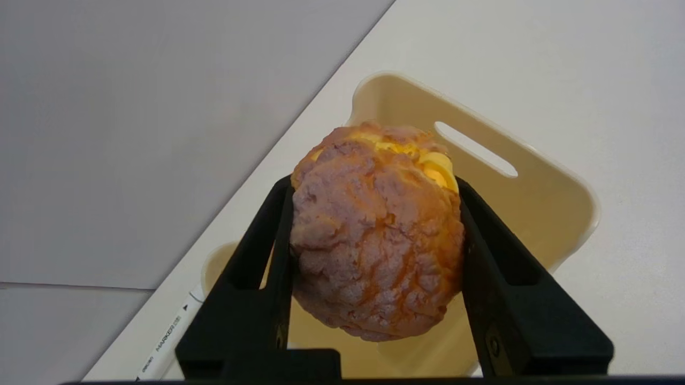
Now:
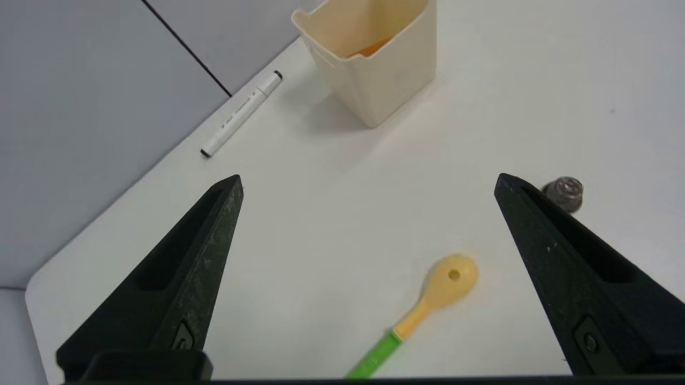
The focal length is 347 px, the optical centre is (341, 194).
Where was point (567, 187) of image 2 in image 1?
out of view
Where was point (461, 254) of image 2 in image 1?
out of view
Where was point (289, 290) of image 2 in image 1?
out of view
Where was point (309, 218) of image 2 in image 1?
out of view
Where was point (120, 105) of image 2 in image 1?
out of view
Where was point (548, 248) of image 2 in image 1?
on the gripper
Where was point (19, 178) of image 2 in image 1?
out of view
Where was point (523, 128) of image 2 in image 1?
out of view
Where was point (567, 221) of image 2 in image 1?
on the gripper
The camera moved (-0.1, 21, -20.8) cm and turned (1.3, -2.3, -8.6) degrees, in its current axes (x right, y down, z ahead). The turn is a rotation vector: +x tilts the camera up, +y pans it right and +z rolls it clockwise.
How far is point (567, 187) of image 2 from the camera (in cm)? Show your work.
In image 1: out of view, so can't triangulate
Depth ≈ 30.4 cm
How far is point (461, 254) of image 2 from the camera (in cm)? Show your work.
In image 1: out of view, so can't triangulate
Depth ≈ 33.5 cm
